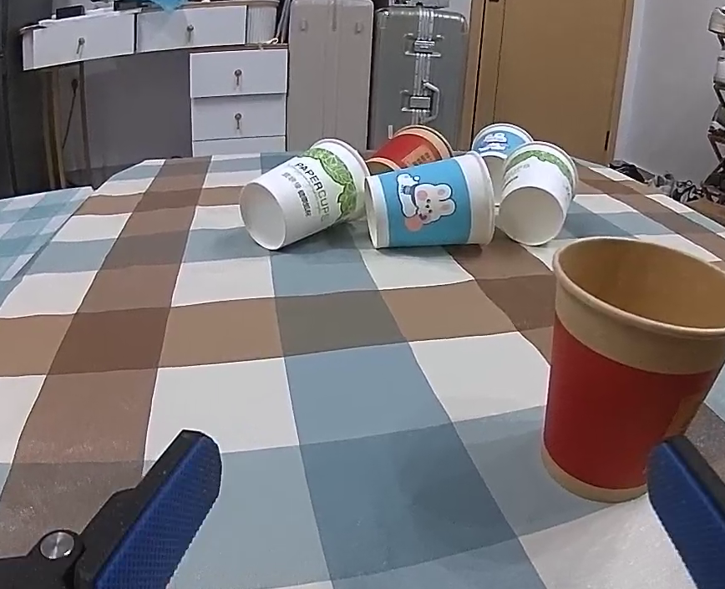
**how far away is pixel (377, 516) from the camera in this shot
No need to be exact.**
About 171 mm.

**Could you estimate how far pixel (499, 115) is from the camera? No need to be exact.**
About 2414 mm.

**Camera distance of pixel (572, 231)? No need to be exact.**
About 433 mm.

